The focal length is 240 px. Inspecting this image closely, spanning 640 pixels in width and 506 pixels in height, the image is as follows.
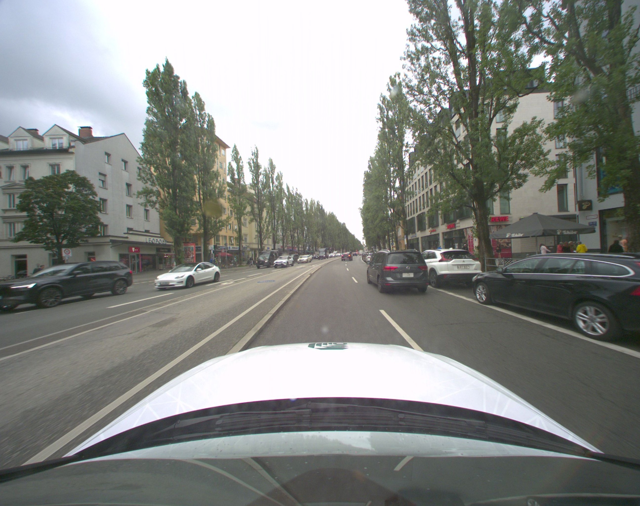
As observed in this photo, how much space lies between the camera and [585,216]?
15553mm

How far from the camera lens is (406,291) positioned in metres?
9.04

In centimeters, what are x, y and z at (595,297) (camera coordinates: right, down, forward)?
(454, 76, 401)

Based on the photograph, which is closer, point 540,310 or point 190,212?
point 540,310

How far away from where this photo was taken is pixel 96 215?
87.1 feet

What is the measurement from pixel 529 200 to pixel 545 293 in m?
30.2

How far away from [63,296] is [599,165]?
19456mm

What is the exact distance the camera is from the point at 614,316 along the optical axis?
3780 mm

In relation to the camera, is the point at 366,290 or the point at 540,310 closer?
the point at 540,310

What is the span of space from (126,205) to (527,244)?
175 feet

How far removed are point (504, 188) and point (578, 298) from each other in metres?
13.4

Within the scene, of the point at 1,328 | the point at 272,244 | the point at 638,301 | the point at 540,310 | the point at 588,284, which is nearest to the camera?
the point at 638,301

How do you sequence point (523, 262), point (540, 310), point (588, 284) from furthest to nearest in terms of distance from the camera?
point (523, 262) → point (540, 310) → point (588, 284)

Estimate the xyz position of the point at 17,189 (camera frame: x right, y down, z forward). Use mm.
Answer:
(-35796, -7104, 27899)

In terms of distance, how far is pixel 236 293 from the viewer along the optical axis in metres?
9.35

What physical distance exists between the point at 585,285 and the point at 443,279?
5533 millimetres

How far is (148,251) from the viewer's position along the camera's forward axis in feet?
114

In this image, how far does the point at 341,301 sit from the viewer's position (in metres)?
7.61

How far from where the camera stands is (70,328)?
19.0 feet

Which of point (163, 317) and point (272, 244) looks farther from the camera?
point (272, 244)

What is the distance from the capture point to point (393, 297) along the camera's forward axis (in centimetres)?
826

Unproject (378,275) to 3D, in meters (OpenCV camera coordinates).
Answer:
(2.10, 0.90, 9.23)

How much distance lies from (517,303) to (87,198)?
3554cm
